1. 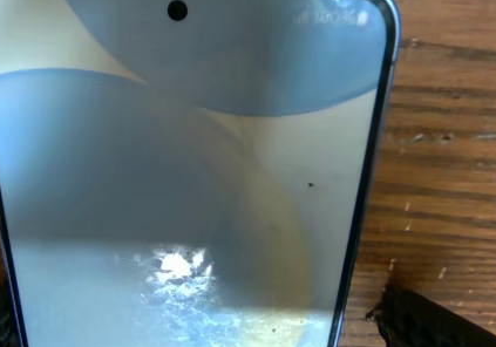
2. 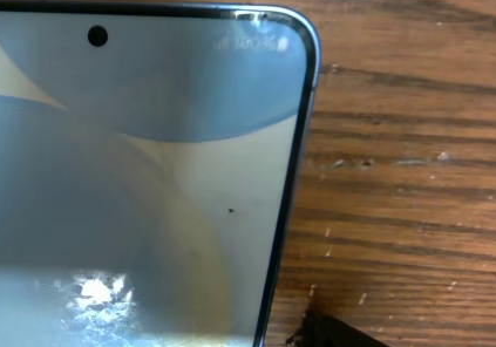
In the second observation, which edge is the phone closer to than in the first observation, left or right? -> left
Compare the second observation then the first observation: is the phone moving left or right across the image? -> right
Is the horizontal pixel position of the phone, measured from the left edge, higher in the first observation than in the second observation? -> yes
